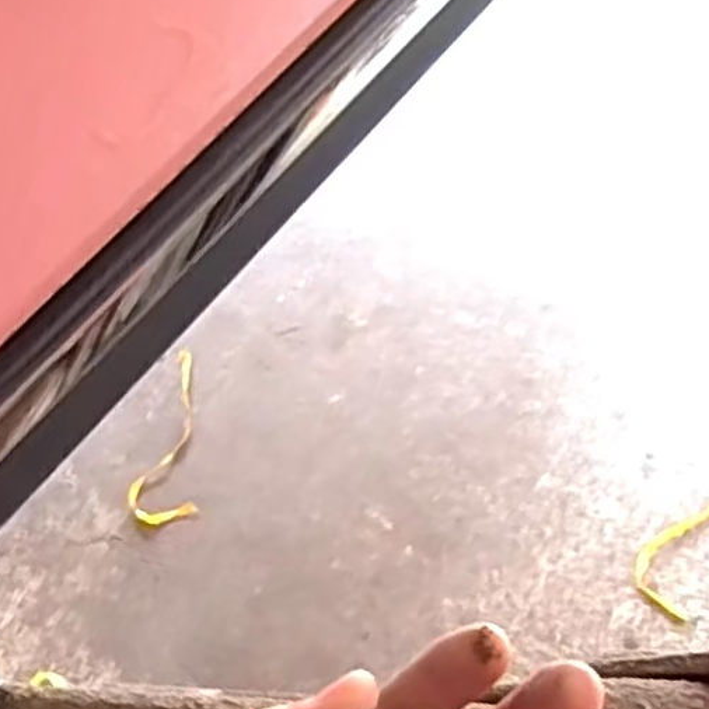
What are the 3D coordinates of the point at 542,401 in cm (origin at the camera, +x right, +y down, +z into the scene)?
(32.8, 8.3, 157.1)

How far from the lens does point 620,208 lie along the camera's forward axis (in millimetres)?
1776

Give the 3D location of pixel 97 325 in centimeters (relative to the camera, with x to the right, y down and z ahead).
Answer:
(-6.7, -0.7, 24.2)

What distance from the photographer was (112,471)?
1.52m

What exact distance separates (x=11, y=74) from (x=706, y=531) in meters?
1.21

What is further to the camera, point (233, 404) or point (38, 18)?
point (233, 404)

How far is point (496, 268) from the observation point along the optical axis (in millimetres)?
1759

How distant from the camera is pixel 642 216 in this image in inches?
69.77

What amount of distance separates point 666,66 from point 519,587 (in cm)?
118.9

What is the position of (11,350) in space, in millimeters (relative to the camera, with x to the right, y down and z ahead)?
(-83, -1, 223)

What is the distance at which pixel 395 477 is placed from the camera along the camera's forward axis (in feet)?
4.95

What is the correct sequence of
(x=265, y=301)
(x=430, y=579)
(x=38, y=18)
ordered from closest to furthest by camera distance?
1. (x=38, y=18)
2. (x=430, y=579)
3. (x=265, y=301)

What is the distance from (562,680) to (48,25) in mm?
675

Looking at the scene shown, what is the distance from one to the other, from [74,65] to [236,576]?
971 millimetres

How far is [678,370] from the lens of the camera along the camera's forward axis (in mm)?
1571

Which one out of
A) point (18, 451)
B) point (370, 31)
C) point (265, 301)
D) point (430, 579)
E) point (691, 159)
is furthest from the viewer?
point (691, 159)

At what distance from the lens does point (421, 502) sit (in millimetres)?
1494

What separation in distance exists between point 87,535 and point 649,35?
1.52 m

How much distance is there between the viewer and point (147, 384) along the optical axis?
155.7 centimetres

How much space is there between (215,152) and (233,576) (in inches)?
52.88

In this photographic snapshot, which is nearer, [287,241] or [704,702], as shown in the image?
[704,702]

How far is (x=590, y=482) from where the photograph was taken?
1495 mm
